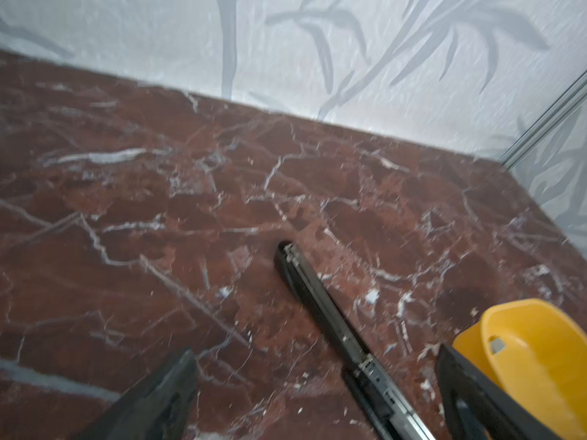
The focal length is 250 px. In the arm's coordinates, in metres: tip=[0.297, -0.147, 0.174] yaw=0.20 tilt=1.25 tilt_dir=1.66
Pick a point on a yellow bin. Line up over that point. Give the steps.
Yellow bin: pixel (527, 345)
Spot straight below the gripper: (250, 423)
Offset right in the picture: about 0.342 m
Offset up in the picture: about 0.081 m
Picture right, in the arm's axes = (cos(yaw), sin(yaw)) = (cos(0.20), sin(0.20)) = (0.980, 0.199)
Picture up, in the arm's axes = (-sin(yaw), cos(yaw)) = (-0.199, 0.980)
Move = offset right * picture right + offset up * picture up = 0.342 * (0.980, 0.199) + 0.081 * (-0.199, 0.980) = (0.319, 0.147) m
Target = tip + move = (0.297, -0.147) + (0.319, 0.147) = (0.616, 0.000) m
Length of the move = sqrt(0.319^2 + 0.147^2) = 0.351 m
Lined up before moving (within 0.02 m)? 0.351 >= 0.02, so no
